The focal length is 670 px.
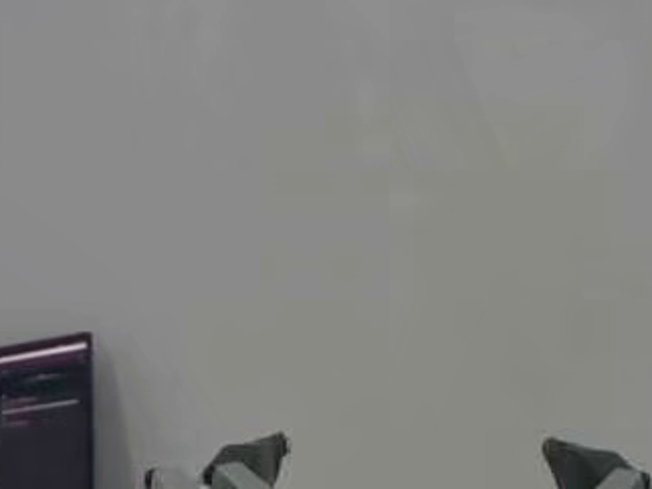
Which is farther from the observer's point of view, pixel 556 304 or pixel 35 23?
pixel 35 23

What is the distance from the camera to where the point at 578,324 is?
66.9 centimetres

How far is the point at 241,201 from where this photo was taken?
30.65 inches

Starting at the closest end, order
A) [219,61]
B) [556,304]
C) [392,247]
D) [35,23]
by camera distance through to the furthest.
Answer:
[556,304] < [392,247] < [219,61] < [35,23]

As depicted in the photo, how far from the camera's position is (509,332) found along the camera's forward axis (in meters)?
0.686

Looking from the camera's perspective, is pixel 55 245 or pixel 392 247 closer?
pixel 392 247

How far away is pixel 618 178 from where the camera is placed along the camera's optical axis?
0.676 m

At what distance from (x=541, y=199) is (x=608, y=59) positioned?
16.3 centimetres

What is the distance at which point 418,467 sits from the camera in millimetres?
693

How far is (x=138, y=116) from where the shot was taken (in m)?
0.823

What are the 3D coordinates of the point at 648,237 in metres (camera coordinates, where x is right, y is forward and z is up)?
(0.334, 0.661, 0.008)

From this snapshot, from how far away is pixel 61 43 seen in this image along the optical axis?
0.858 metres

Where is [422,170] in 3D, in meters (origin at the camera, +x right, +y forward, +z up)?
(0.107, 0.730, 0.080)

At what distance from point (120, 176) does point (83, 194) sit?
0.167 ft

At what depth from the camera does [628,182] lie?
67.2cm

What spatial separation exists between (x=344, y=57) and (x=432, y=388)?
1.250 ft

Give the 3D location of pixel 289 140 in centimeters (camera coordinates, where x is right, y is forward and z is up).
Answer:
(-3.9, 77.3, 11.6)

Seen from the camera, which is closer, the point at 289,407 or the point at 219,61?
the point at 289,407

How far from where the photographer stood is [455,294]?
705mm

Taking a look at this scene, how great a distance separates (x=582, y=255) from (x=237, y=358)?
15.53 inches

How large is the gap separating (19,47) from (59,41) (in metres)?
0.054

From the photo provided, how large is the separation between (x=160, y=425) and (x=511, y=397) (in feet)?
1.306

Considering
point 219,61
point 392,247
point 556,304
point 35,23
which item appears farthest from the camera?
point 35,23
